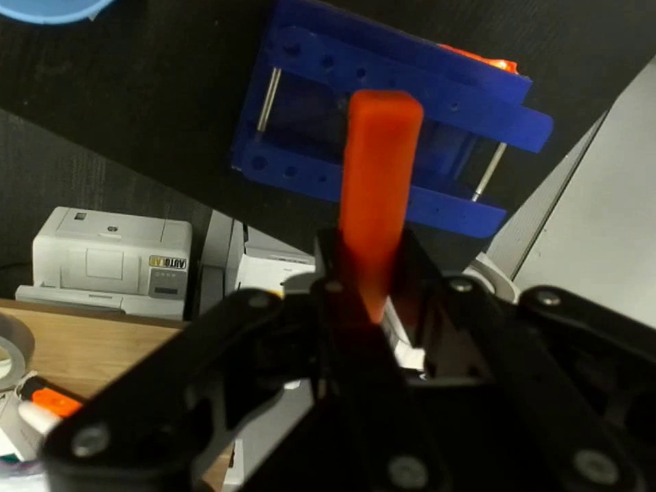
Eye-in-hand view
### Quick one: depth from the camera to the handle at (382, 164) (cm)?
14 cm.

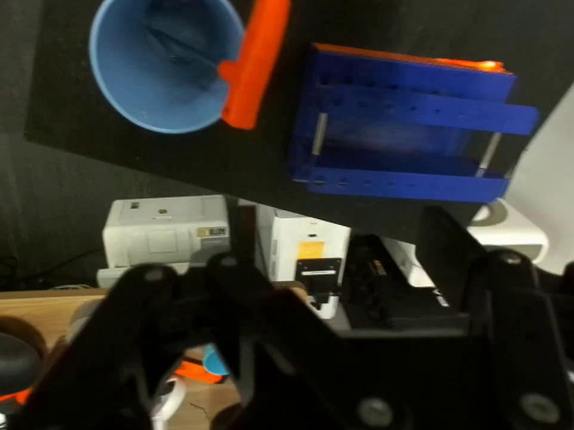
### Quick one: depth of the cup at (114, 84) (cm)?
27 cm.

